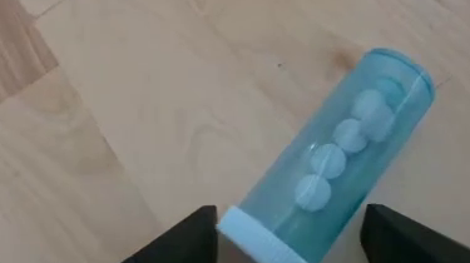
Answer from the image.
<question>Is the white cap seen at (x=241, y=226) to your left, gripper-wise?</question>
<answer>Yes.</answer>
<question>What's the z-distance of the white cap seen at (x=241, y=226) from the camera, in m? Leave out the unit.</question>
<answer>0.087</answer>
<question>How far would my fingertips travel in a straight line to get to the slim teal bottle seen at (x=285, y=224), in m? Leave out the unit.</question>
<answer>0.019</answer>
